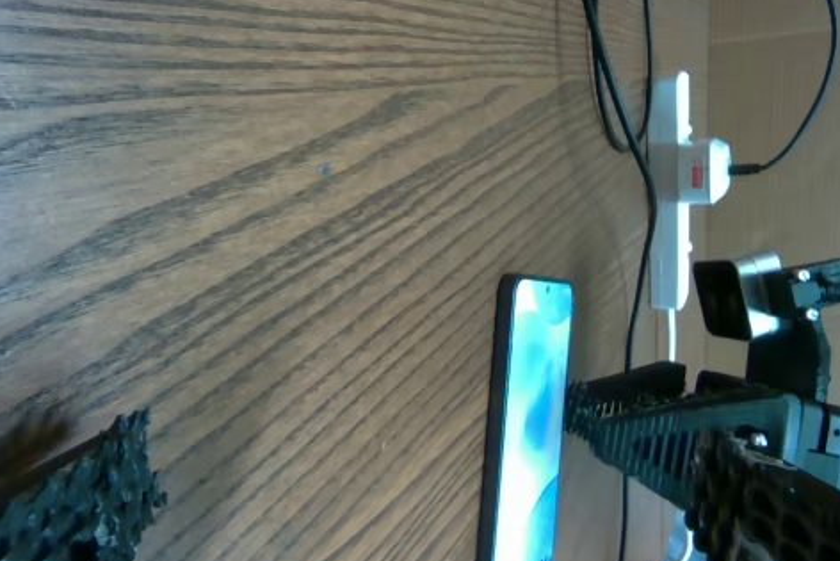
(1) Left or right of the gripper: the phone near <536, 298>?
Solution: Right.
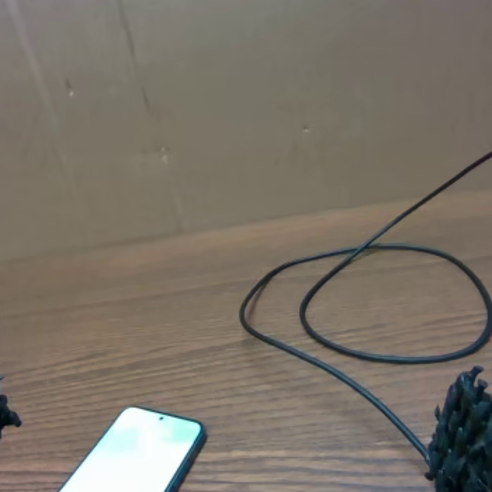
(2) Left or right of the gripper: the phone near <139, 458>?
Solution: Left.
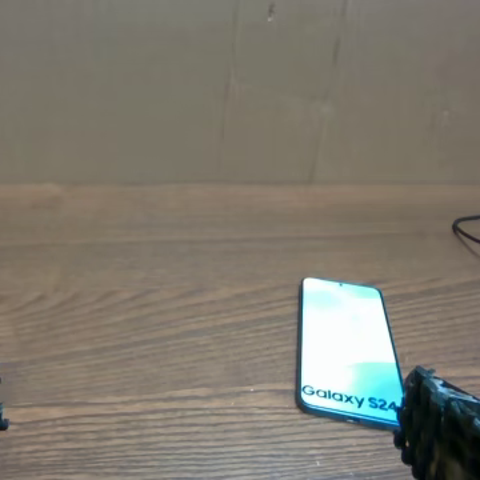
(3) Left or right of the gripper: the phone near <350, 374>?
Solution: Right.
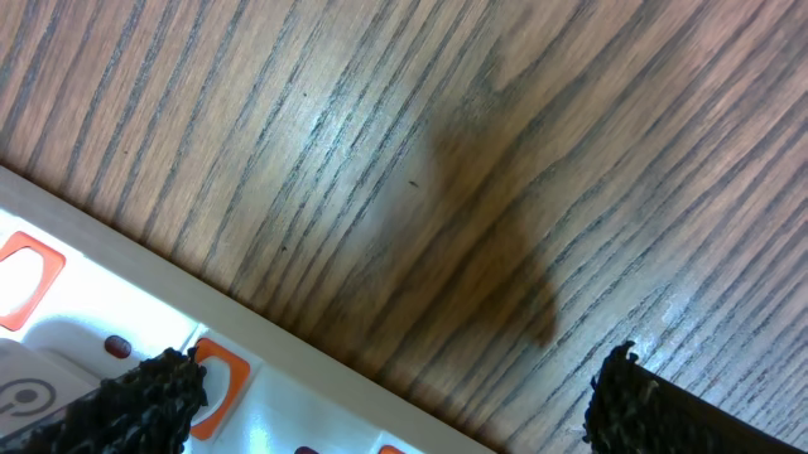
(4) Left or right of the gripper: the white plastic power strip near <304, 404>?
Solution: Left.
